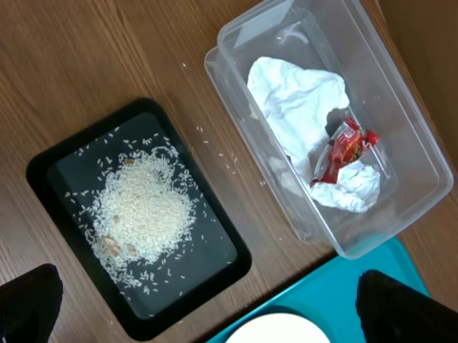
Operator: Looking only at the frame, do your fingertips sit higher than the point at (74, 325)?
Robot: Yes.
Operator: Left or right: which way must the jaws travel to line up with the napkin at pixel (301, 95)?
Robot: Right.
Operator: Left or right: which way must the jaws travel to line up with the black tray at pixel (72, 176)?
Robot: Left.
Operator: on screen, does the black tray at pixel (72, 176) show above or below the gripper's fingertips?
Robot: Above.
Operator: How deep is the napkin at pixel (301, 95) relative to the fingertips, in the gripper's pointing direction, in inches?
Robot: Roughly 14.3 in.
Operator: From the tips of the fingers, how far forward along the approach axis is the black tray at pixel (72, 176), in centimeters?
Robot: Roughly 29.6 cm.
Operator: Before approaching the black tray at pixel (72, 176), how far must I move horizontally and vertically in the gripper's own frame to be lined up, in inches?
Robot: 7.2 in left, then 4.5 in down.
